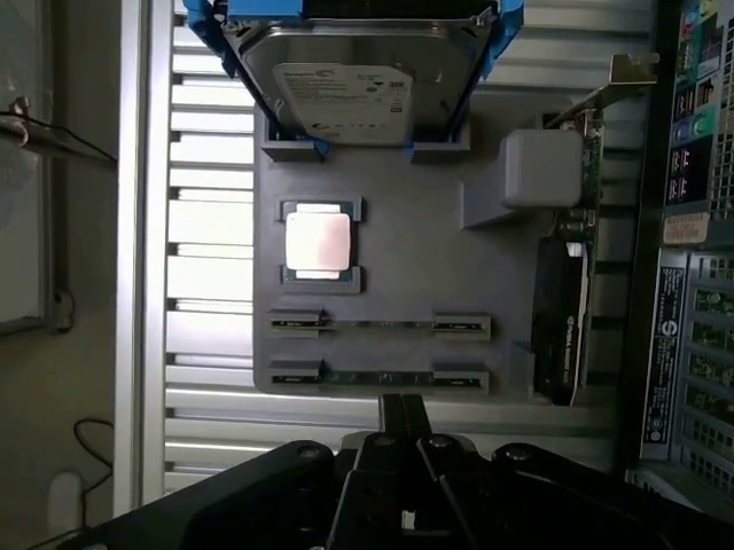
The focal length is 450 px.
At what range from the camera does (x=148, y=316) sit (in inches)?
12.78

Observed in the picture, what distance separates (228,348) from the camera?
0.323 metres

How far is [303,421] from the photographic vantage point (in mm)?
326

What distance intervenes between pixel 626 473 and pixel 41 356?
4.564 feet

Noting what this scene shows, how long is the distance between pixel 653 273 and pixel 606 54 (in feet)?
0.502

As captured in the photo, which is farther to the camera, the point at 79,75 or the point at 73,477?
the point at 73,477

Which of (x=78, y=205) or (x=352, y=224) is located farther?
(x=78, y=205)

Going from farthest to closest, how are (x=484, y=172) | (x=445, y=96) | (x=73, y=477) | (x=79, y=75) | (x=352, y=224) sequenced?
(x=73, y=477) → (x=79, y=75) → (x=352, y=224) → (x=484, y=172) → (x=445, y=96)

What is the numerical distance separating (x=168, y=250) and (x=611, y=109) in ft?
1.073

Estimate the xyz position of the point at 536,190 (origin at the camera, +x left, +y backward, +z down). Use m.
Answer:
(-0.064, -0.170, -0.034)

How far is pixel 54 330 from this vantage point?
46.77 inches

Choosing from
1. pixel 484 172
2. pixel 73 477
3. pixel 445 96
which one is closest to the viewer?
pixel 445 96

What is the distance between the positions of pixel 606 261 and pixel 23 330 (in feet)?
3.947

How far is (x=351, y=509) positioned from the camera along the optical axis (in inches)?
3.08

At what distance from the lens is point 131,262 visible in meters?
0.322

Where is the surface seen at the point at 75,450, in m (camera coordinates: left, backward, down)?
(0.799, -1.225, 0.469)

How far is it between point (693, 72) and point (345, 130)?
21.2cm

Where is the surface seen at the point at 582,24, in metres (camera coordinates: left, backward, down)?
(-0.148, -0.306, -0.175)

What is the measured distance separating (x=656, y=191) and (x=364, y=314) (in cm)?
20.8

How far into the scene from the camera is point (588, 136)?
22.9 centimetres

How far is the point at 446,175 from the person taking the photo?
30.6 centimetres

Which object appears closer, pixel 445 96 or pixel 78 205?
pixel 445 96

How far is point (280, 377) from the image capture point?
0.973 feet
